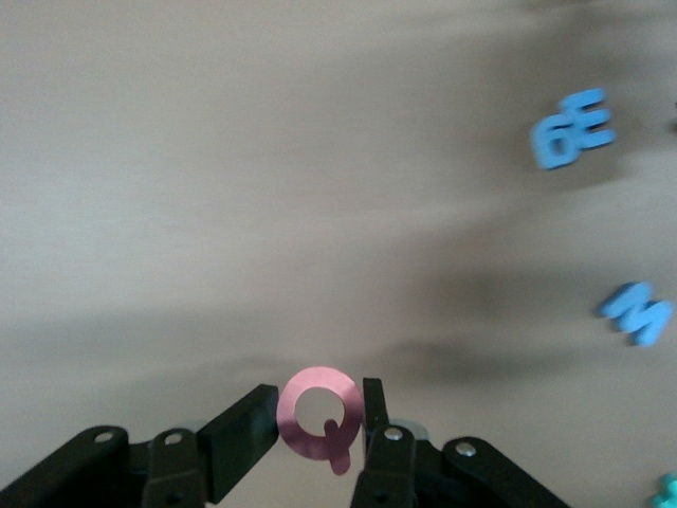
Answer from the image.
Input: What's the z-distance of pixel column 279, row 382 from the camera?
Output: approx. 0.270m
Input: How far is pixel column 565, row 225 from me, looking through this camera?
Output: approx. 0.274m
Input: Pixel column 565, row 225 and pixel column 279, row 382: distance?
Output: approx. 0.218m
